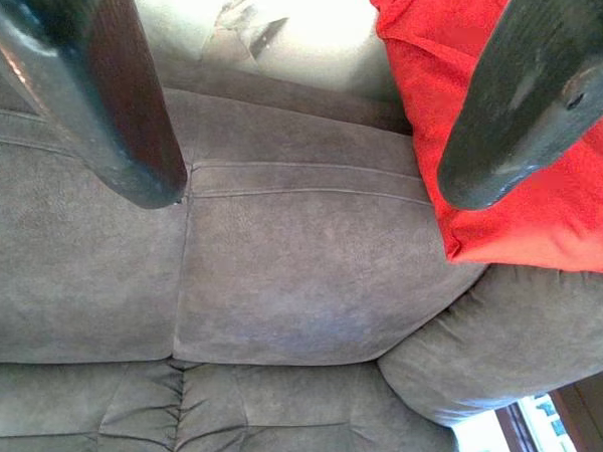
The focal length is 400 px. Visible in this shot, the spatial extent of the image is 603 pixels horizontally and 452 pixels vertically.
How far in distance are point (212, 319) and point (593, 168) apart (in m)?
0.58

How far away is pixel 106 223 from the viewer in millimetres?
490

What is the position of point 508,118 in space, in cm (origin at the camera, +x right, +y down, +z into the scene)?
(3.6, -1.9, 6.9)

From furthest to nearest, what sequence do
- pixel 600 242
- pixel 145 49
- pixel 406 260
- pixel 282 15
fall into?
pixel 282 15
pixel 406 260
pixel 600 242
pixel 145 49

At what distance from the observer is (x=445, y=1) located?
0.65m

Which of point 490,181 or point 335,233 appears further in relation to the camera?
point 335,233

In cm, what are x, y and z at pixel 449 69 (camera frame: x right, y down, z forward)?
(22.3, -23.5, 58.5)

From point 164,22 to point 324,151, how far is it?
1.365 feet

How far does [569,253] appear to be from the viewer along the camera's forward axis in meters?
0.45

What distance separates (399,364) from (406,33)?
0.67 m

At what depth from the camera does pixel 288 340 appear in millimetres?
734

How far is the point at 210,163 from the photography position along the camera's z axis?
500 millimetres

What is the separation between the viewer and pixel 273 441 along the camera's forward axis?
0.84 meters

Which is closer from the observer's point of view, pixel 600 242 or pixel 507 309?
pixel 600 242

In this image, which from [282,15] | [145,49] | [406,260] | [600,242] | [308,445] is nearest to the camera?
[145,49]

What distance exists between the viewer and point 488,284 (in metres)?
0.63

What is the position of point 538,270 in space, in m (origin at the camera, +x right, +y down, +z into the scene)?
(0.341, 0.064, 0.562)

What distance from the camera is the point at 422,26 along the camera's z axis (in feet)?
2.07

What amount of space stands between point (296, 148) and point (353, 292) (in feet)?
0.78

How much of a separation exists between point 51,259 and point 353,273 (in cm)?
40.3

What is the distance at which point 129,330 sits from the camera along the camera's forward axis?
0.68 meters
